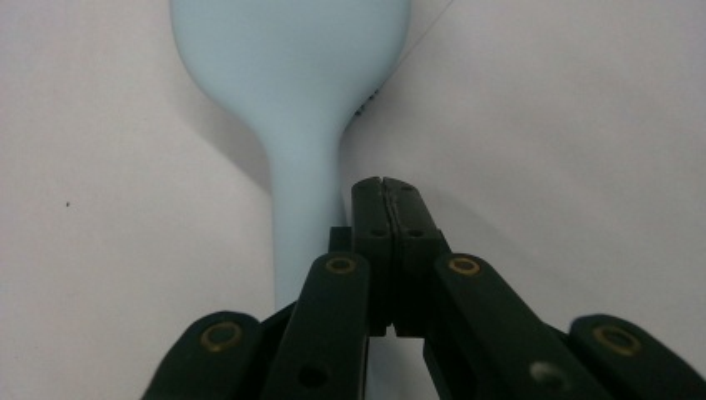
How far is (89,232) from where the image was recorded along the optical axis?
0.135 metres

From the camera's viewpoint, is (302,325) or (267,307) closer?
(302,325)

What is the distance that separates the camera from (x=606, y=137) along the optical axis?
0.413 feet

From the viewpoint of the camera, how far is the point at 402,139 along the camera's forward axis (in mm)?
131

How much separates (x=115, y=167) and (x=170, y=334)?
0.066 meters

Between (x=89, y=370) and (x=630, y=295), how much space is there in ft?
0.628

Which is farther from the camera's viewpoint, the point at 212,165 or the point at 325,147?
the point at 212,165

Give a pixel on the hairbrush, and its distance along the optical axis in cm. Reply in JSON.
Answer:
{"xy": [292, 75], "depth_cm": 8.8}

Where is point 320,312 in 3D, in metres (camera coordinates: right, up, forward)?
(-0.005, -0.019, 0.060)

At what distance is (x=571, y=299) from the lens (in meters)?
0.122

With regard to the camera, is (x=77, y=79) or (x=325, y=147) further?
(x=77, y=79)

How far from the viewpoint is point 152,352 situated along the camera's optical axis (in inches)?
5.09

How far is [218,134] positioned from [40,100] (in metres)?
0.075

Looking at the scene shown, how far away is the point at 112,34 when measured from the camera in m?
0.143

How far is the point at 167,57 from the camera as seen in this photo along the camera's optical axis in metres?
0.140

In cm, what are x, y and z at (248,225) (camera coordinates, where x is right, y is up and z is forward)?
(-3.8, -0.9, 13.1)

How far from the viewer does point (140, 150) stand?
137mm

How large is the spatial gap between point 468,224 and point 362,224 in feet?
0.189
